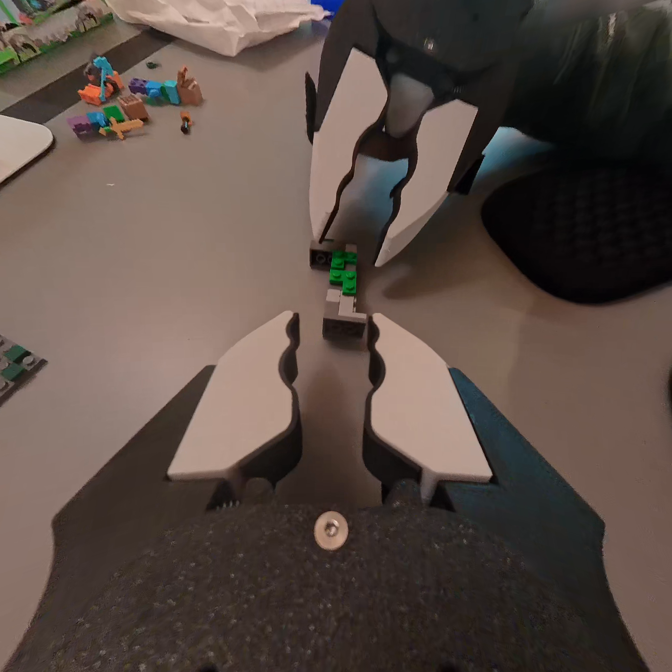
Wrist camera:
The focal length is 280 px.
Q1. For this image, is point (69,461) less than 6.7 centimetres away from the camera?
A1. No.

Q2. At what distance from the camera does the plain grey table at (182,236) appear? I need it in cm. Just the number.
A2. 21.0

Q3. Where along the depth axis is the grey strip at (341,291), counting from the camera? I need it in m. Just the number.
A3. 0.170

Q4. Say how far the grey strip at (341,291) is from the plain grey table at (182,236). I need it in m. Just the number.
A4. 0.134

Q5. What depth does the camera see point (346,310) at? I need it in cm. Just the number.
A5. 16.2

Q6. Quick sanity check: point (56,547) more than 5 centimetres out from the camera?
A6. Yes.

